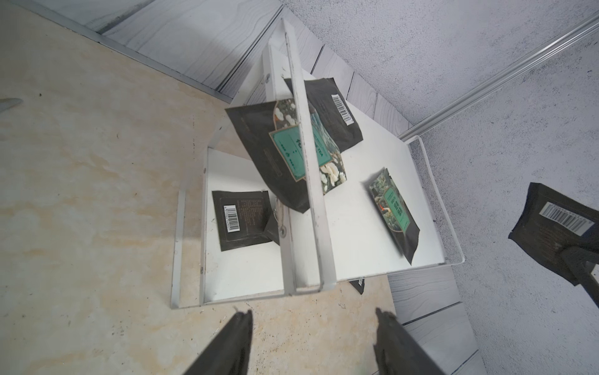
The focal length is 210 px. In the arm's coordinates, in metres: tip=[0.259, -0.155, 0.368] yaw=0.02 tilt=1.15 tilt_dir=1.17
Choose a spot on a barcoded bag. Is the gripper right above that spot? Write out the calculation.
Barcoded bag: at (325, 98)
Spot straight below the gripper: (154, 324)
Gap right in the picture ~ 0.038 m
Gap up in the picture ~ 0.190 m
Picture right, in the arm's axes = (cos(yaw), sin(yaw)) = (cos(0.02), sin(0.02)) = (1.000, 0.020)
Picture up, in the arm's axes = (-sin(yaw), cos(yaw)) = (-0.020, 1.000)
Move = gap right * picture right + gap up * picture up = 0.038 * (1.000, 0.020) + 0.190 * (-0.020, 1.000) = (0.034, 0.191) m
New position = tip + move = (0.259, -0.155) + (0.034, 0.191) = (0.293, 0.036) m
Distance to move = sqrt(0.034**2 + 0.191**2) = 0.194 m
Lined up (within 0.02 m)? 0.194 >= 0.02, so no
